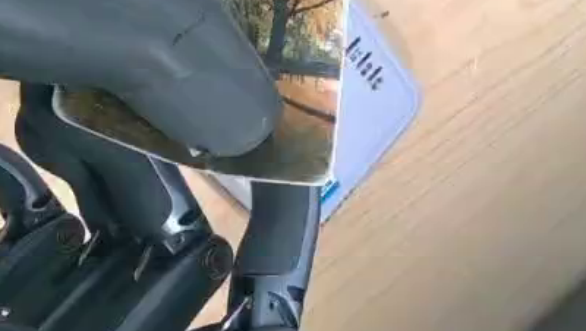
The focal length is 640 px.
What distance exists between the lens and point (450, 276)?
13.61 inches

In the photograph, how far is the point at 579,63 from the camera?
13.70 inches

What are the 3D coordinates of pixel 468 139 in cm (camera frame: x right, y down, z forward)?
(8.7, -1.2, 32.5)

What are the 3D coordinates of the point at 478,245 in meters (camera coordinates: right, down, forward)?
(0.100, 0.044, 0.350)

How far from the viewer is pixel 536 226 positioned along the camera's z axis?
14.47 inches

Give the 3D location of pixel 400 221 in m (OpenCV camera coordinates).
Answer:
(0.053, 0.028, 0.318)

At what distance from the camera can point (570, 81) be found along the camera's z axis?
349 mm

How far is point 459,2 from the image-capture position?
0.980 feet

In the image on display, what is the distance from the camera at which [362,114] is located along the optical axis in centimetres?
26.0

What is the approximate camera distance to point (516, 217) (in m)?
0.358

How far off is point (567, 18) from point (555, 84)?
3.3 cm

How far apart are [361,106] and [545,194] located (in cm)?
16.0

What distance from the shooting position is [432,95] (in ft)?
1.006

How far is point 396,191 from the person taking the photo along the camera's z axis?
0.312m
